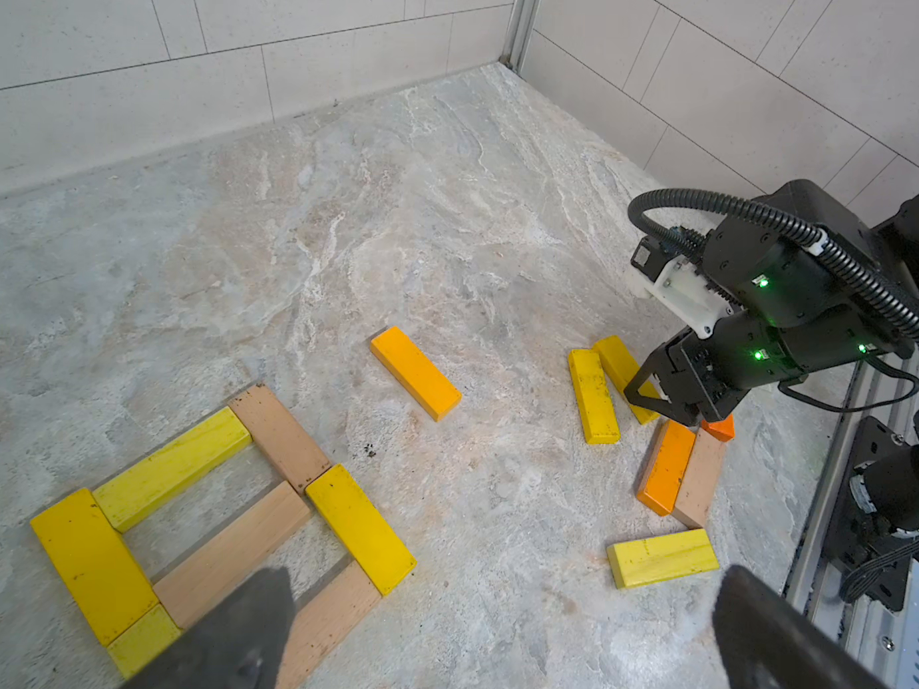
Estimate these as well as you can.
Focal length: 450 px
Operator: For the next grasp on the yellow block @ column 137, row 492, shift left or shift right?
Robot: left
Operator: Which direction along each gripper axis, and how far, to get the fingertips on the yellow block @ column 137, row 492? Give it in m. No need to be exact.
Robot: left by 0.24 meters, then down by 0.13 meters, then forward by 0.15 meters
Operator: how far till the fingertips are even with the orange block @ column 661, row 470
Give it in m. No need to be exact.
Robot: 0.24 meters
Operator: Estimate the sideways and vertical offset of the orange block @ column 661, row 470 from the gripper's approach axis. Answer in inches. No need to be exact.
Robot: right by 6 inches, then down by 8 inches
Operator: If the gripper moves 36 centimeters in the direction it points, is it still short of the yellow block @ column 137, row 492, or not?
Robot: no
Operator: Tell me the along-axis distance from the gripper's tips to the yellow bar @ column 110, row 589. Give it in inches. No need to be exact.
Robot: 4 inches
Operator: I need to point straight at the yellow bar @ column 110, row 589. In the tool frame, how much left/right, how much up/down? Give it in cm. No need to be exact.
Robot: left by 23 centimeters, then down by 16 centimeters
